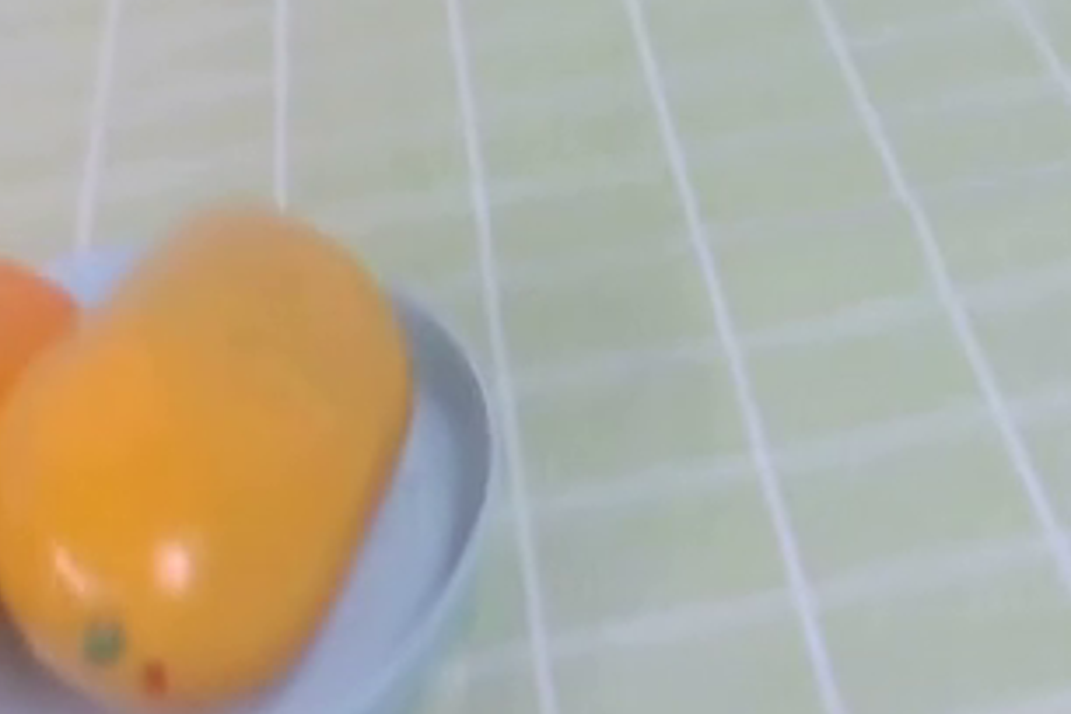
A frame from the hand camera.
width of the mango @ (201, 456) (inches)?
Probably around 2.5 in.

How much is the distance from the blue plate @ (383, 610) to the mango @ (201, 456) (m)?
It comes to 0.056 m.

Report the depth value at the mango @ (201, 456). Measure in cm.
Its depth is about 36.4 cm.

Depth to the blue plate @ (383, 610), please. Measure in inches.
16.0 in, roughly.

